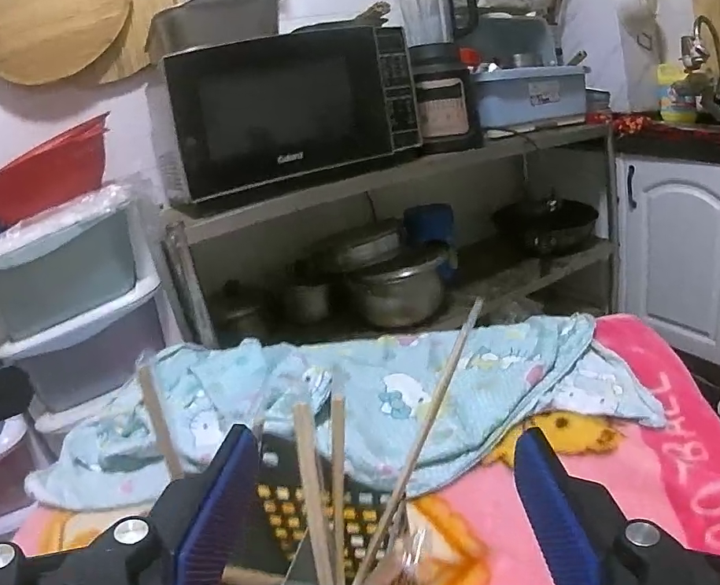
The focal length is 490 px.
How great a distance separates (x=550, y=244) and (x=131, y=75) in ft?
3.75

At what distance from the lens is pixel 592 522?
0.253 feet

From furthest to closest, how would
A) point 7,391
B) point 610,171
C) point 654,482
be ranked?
1. point 610,171
2. point 654,482
3. point 7,391

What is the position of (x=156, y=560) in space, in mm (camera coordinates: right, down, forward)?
(-37, 47, 71)

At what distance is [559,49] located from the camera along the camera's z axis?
58.37 inches

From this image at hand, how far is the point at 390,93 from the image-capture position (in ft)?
2.85

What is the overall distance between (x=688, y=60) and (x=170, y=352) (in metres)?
1.54

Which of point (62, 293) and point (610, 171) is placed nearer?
point (62, 293)

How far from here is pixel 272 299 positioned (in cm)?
114.1

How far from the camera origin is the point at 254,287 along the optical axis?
1179 mm

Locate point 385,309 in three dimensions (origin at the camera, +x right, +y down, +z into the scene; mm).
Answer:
(54, 35, 1018)

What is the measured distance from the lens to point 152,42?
2.624 ft

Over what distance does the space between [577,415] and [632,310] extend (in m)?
1.11

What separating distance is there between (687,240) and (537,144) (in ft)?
1.74

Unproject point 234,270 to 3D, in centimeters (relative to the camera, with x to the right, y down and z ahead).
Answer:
(-31.4, -5.7, 117.8)

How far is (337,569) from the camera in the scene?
0.891 ft

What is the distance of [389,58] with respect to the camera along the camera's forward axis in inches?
33.38

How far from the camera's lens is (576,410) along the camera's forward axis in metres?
0.47

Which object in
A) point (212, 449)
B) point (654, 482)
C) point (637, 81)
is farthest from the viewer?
point (637, 81)

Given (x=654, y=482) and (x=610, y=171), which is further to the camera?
(x=610, y=171)

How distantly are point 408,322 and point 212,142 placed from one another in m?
0.55

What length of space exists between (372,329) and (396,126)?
43.4cm

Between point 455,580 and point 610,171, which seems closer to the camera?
point 455,580
